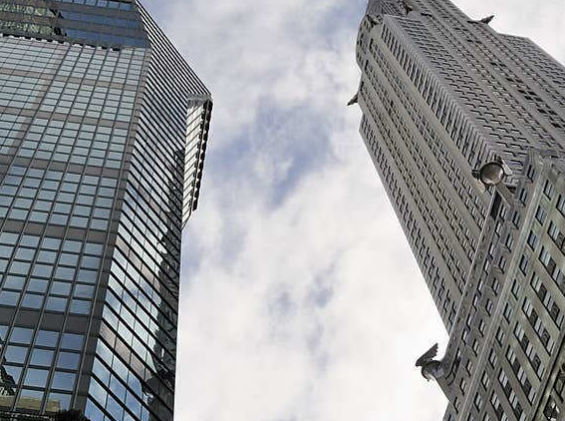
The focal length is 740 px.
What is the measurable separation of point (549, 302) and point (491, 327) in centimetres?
1036

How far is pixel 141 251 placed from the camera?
49.4 m

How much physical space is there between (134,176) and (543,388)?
37111 millimetres

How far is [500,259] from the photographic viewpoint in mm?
72812

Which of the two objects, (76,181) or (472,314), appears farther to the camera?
(472,314)

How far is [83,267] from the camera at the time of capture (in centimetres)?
4343

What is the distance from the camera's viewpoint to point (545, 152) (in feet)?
232

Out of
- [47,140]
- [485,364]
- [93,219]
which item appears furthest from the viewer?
[485,364]

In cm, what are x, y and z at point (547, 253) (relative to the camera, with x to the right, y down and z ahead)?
(2206, 367, 6357)

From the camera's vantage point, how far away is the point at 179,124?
78.8 m

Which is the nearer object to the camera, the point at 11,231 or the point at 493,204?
the point at 11,231

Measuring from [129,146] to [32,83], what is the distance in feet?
53.0

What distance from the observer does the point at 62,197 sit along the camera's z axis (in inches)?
2018

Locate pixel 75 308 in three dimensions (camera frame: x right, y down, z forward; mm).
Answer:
(-11335, 5360, 39650)

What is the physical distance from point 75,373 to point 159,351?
832 cm

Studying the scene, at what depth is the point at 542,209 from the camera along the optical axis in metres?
65.4

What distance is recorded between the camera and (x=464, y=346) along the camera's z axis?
7859 cm

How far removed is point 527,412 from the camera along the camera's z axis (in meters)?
63.1

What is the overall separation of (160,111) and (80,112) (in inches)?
428

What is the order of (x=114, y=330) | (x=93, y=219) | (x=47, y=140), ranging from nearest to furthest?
(x=114, y=330)
(x=93, y=219)
(x=47, y=140)

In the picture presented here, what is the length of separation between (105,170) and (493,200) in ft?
138

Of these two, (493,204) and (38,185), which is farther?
(493,204)

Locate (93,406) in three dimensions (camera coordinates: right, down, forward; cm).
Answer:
(-882, 912, 3365)
